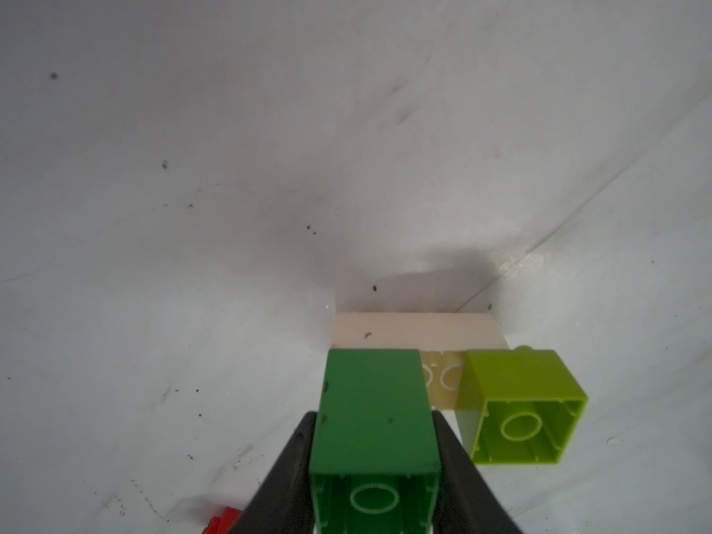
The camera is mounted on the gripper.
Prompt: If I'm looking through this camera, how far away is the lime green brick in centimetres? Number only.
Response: 9.3

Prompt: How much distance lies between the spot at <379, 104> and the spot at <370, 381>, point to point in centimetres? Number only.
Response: 7.9

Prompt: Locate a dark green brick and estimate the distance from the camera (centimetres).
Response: <375, 417>, 8.4 cm

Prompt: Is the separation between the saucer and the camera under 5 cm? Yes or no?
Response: Not in the image

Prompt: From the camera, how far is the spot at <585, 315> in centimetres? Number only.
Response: 12.1

